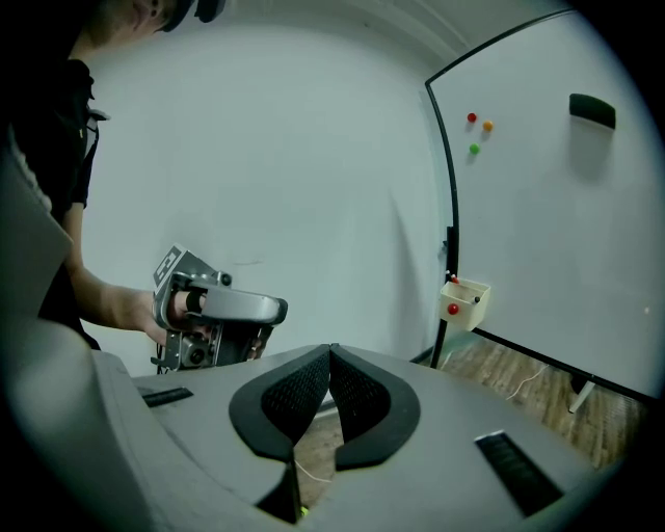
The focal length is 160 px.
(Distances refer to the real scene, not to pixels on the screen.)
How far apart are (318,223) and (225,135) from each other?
614mm

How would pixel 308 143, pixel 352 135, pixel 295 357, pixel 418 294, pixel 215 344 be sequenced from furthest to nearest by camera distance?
pixel 418 294 → pixel 352 135 → pixel 308 143 → pixel 215 344 → pixel 295 357

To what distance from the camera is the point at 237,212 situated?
1.929 feet

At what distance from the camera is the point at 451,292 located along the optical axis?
41.3 cm

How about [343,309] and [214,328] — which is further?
[343,309]

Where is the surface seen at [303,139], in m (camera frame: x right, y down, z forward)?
(-0.138, -0.607, 0.645)

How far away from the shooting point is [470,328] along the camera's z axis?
12.65 inches

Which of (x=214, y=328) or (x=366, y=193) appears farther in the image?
(x=366, y=193)

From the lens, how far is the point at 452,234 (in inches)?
16.98

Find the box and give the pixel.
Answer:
(464, 300)

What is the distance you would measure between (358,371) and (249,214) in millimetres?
699

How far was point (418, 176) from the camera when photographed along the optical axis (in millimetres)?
932

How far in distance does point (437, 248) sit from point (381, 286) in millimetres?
602

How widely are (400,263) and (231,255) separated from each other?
3.011 feet

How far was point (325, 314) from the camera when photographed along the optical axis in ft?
2.57

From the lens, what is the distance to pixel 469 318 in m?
0.32

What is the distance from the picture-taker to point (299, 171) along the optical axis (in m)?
0.66

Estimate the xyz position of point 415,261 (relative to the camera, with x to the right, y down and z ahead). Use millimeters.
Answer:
(557, -18, 983)
